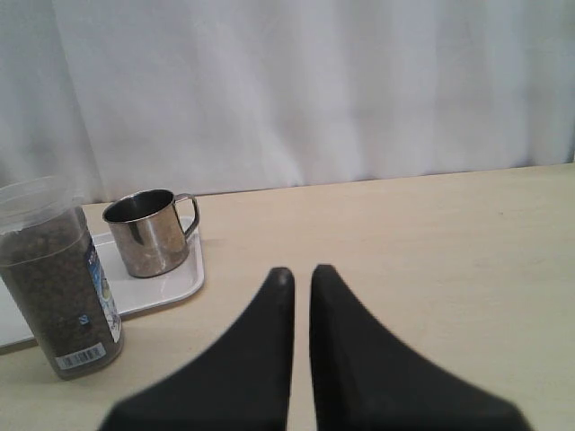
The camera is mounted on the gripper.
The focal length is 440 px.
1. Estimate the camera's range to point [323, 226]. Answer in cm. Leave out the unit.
63.3
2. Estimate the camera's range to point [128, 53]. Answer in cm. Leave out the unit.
69.3
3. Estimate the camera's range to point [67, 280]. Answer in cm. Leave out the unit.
38.1
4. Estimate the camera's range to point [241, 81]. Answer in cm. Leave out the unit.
70.3
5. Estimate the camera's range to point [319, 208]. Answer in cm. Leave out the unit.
69.1
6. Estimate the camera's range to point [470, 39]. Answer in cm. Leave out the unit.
65.7
